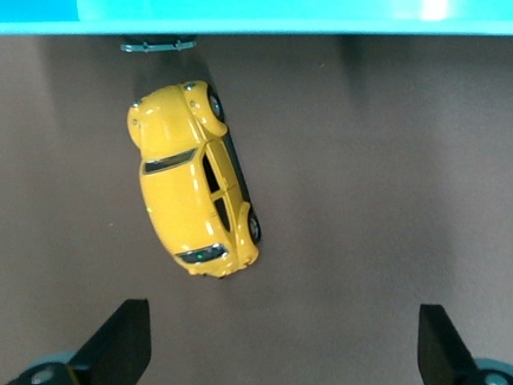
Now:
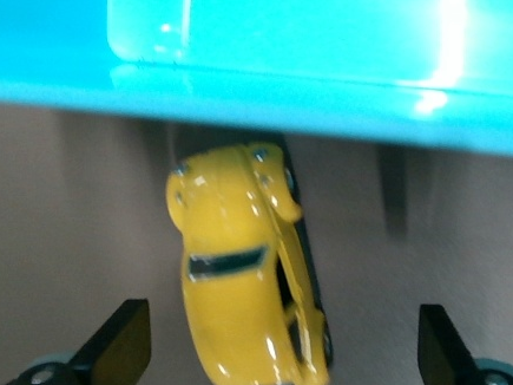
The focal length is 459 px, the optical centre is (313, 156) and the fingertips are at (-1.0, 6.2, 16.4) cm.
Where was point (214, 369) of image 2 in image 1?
[165, 237]
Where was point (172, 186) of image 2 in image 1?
[131, 115]
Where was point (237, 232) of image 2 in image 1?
[175, 140]
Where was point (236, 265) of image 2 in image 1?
[174, 162]
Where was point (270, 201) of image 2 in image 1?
[199, 119]
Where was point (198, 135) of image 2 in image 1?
[151, 81]
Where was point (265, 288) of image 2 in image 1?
[196, 176]
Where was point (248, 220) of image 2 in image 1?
[182, 132]
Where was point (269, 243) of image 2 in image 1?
[198, 147]
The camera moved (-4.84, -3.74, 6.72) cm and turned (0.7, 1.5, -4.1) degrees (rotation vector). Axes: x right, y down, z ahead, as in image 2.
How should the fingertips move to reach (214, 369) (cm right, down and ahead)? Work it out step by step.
In image 1: (165, 237)
Lens distortion: small
Without the rotation = (165, 237) rotated by (-0.7, -1.5, 4.1) degrees = (146, 232)
Shift in y = 232 - 369 = -137 px
Pixels from centre = 232 - 156 = 76 px
Depth = (focal length * move down - pixels from centre * move ahead) / shift = (459 * (-3.74) - 76 * 6.72) / (-137) = (-1716.66 - 510.72) / (-137) = -2227.38 / (-137) = 16.3 cm
Right of the camera = (x - centre x) * depth / focal length = (214 - 313) * 16.3 / 459 = -3.5 cm
Down from the camera = (y - centre y) * depth / focal length = (369 - 156) * 16.3 / 459 = 7.6 cm
Offset = (right, down, depth) - fingertips = (-3.5, 7.6, 16.3) - (-1.0, 6.2, 16.4) = (-2.5, 1.4, -0.1) cm
Between the fingers? maybe
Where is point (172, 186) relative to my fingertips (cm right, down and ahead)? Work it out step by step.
In image 1: (131, 115)
Lens distortion: small
Without the rotation = (131, 115) rotated by (-0.7, -1.5, 4.1) degrees = (120, 107)
Shift in y = 107 - 186 = -79 px
Pixels from centre = 107 - 156 = -49 px
Depth = (focal length * move down - pixels from centre * move ahead) / shift = (459 * (-3.74) - (-49) * 6.72) / (-79) = (-1716.66 - (-329.28)) / (-79) = -1387.38 / (-79) = 17.6 cm
Right of the camera = (x - centre x) * depth / focal length = (172 - 313) * 17.6 / 459 = -5.4 cm
Down from the camera = (y - centre y) * depth / focal length = (186 - 156) * 17.6 / 459 = 1.2 cm
Offset = (right, down, depth) - fingertips = (-5.4, 1.2, 17.6) - (-1.0, 6.2, 16.4) = (-4.4, -5.0, 1.2) cm
Between the fingers? no
